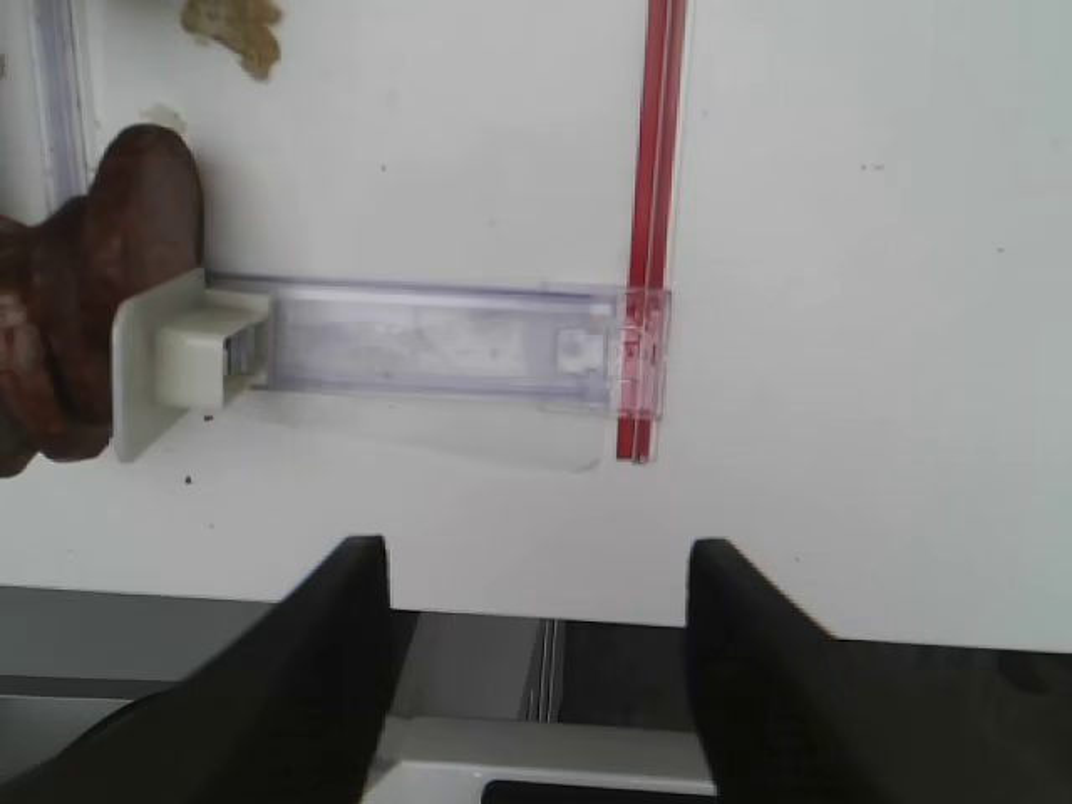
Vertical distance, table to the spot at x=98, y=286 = 5.5 cm
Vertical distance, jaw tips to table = 12.8 cm
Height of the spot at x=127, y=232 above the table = 5.0 cm
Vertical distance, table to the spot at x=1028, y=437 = 0.0 cm
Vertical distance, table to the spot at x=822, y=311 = 0.0 cm
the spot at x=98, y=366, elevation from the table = 5.2 cm
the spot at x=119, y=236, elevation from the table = 5.2 cm
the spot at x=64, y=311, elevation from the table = 5.4 cm
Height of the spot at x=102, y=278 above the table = 5.5 cm
